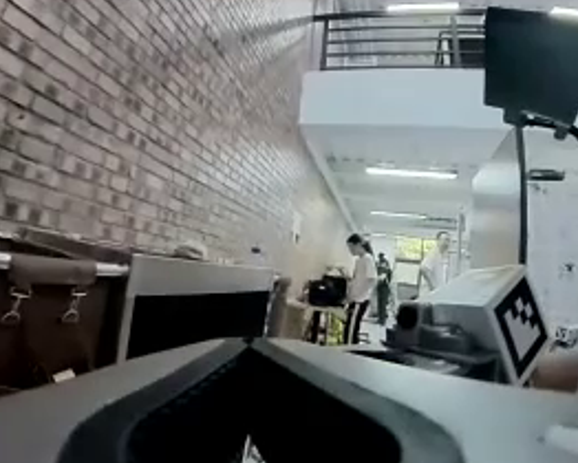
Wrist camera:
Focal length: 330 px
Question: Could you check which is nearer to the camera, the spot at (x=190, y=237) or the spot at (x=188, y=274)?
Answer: Of the spot at (x=190, y=237) and the spot at (x=188, y=274), the one in front from the camera's view is the spot at (x=188, y=274).

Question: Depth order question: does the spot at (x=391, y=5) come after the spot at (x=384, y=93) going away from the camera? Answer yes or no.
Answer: Yes

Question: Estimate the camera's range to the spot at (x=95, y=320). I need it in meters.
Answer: The camera sees the spot at (x=95, y=320) at a depth of 0.52 m.

